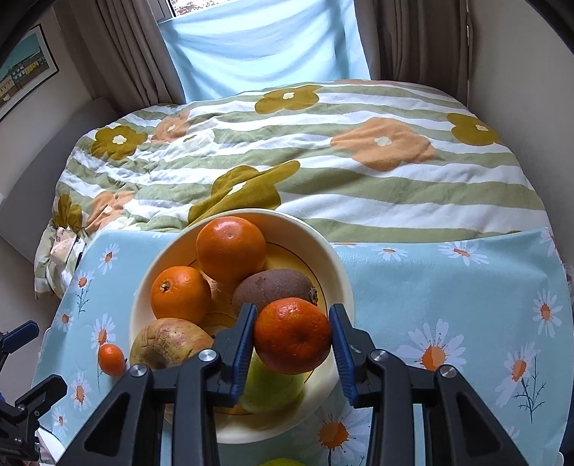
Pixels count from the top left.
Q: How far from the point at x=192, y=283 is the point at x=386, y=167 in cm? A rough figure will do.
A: 51 centimeters
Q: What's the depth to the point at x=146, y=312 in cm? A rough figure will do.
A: 19 centimeters
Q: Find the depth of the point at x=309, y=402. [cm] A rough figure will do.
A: 12 centimeters
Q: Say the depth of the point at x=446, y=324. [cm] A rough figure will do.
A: 15 centimeters
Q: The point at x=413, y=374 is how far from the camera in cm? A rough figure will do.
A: 6 centimeters
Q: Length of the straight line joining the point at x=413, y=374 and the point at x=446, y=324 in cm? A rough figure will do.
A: 13 centimeters
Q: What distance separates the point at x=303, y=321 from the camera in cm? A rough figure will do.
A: 10 centimeters
